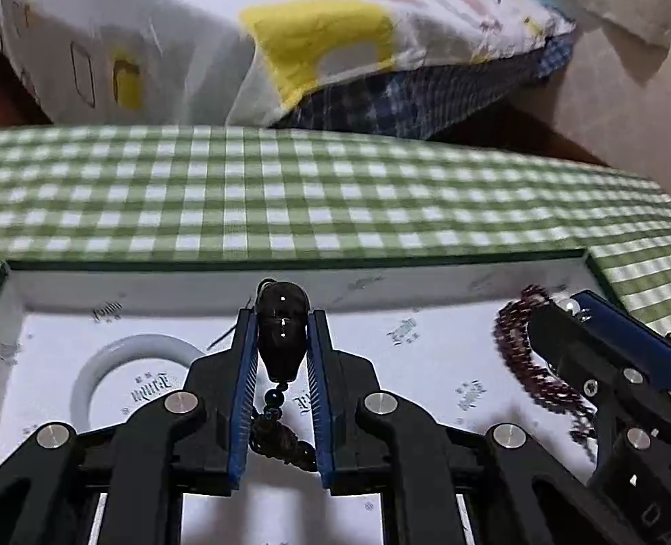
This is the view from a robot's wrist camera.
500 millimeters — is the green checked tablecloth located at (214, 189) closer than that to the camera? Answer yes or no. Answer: Yes.
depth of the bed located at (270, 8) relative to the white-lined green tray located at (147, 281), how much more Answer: 168 millimeters.
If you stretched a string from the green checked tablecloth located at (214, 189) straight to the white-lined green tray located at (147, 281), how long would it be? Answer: 129 millimeters.
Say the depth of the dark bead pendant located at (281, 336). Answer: 119 millimeters.
